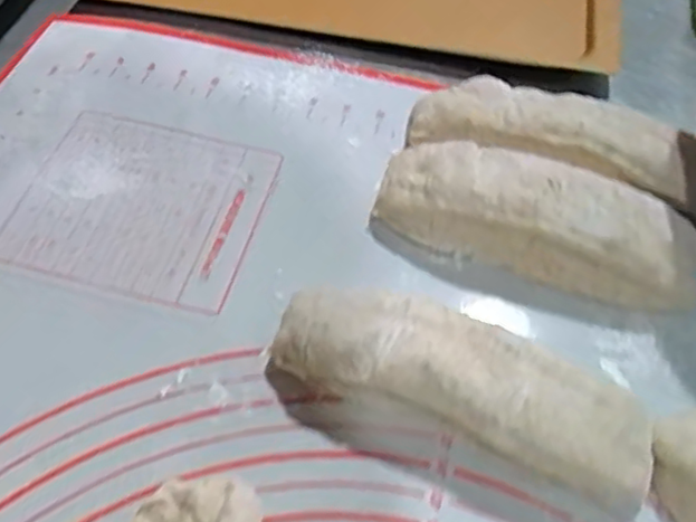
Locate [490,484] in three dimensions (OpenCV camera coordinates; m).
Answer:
(0.058, 0.090, 0.296)

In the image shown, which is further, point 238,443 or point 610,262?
point 610,262

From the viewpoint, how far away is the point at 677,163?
0.367 m

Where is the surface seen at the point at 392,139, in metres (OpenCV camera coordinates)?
(0.026, -0.070, 0.421)

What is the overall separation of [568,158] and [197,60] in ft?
0.742

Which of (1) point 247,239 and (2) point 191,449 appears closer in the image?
(2) point 191,449

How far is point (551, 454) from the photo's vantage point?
0.277m

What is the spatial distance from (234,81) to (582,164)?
20.5cm

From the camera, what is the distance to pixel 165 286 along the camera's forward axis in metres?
0.345

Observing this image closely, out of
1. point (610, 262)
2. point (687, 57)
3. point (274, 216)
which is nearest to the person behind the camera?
point (610, 262)

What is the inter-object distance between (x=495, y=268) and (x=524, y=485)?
109mm

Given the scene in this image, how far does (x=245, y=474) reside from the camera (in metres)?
0.288

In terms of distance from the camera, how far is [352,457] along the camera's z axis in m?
0.299

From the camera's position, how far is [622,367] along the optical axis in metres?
0.334

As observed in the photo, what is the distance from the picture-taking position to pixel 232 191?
38.1cm

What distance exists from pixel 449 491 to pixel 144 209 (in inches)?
7.89

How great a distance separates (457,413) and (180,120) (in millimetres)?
233

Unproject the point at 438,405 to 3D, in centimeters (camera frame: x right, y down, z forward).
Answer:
(3.5, 5.6, 28.6)

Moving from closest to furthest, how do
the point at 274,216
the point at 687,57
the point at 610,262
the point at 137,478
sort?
the point at 137,478
the point at 610,262
the point at 274,216
the point at 687,57

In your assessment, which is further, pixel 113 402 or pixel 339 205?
pixel 339 205

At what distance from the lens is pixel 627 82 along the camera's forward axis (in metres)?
0.469

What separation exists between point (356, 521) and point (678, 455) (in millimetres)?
129

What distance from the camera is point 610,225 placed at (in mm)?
333
